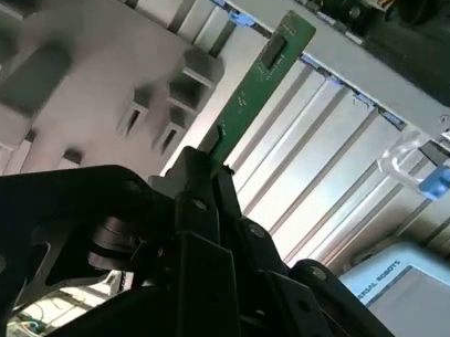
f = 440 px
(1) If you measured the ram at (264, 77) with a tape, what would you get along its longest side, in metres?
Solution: 0.057 m.
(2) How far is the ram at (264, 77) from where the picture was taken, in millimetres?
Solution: 154 mm.
